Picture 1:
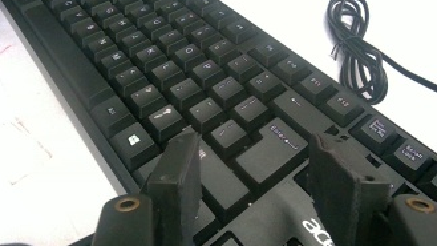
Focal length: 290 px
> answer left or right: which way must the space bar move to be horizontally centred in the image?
right
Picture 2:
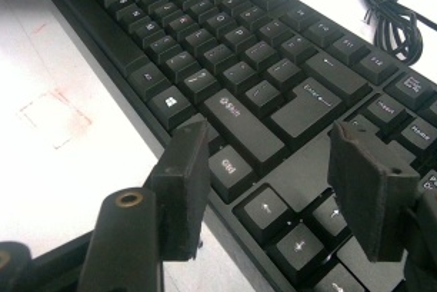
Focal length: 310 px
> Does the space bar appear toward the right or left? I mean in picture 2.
left
